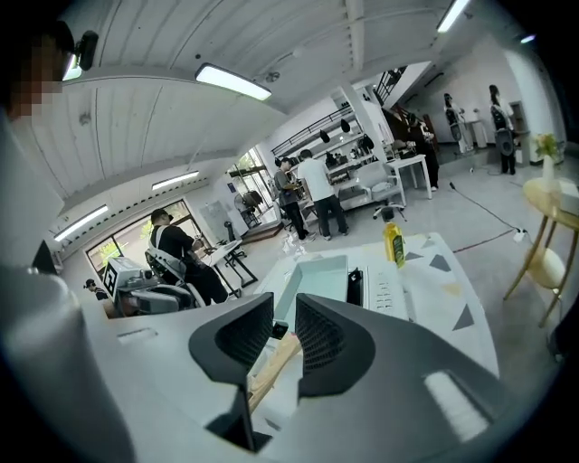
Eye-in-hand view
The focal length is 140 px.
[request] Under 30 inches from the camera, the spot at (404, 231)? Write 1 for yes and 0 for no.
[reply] 0
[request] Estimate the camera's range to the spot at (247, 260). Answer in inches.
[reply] 125.4 inches.
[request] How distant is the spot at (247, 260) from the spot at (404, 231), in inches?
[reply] 123.0 inches.
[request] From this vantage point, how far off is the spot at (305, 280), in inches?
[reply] 15.2 inches.
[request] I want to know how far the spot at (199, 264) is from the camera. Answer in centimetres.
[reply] 122.8 centimetres.
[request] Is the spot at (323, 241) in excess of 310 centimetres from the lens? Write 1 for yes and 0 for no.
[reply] 0
